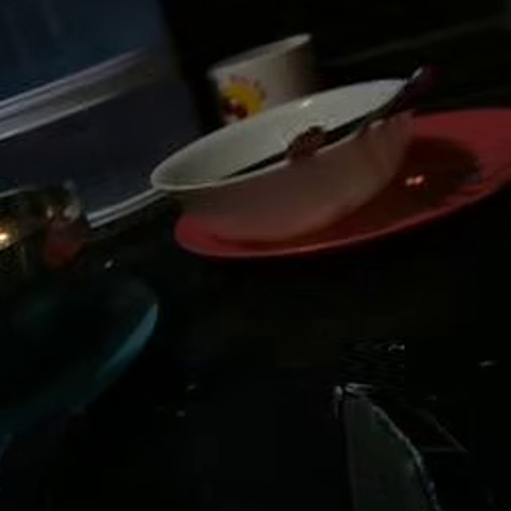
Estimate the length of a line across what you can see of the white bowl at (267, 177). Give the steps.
True size ≈ 12.1 cm
Edge pixels: (183, 205), (409, 130)
Apparent size = √((409 - 183)² + (205 - 130)²) = 238 px
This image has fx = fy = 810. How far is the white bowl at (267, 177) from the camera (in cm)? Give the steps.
Depth = focal length · true size / apparent size = 810 · 12.1 / 238 = 41.2 cm
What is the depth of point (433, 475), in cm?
8.3
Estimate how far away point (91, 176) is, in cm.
59.3
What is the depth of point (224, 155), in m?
0.528
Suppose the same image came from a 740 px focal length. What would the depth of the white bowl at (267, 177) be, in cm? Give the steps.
Depth = focal length · true size / apparent size = 740 · 12.1 / 238 = 37.6 cm
